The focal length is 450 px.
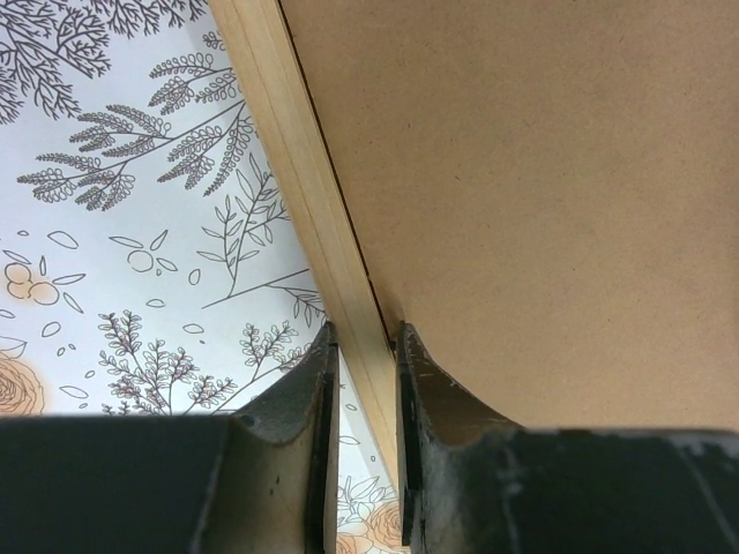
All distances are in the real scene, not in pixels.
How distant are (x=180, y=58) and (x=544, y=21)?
98 millimetres

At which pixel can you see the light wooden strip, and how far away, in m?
[303,173], 0.125 m

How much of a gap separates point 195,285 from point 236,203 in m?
0.033

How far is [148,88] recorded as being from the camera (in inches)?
4.95

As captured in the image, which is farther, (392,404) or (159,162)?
(159,162)

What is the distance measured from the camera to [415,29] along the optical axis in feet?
0.383

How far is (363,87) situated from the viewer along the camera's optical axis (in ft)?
0.401

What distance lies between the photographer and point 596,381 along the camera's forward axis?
0.168 meters

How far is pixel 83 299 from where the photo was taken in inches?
6.04

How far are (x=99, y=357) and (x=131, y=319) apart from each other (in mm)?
22

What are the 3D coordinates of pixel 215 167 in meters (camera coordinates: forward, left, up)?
(0.136, 0.049, 0.033)

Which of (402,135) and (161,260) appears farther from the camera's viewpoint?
(161,260)

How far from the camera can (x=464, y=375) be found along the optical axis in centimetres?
16.5

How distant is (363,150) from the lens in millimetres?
129

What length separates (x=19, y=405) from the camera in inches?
6.76

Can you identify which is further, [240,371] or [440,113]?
[240,371]

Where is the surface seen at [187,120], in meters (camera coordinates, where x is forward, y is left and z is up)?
(0.130, 0.055, 0.046)

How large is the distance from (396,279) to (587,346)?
7.4 centimetres
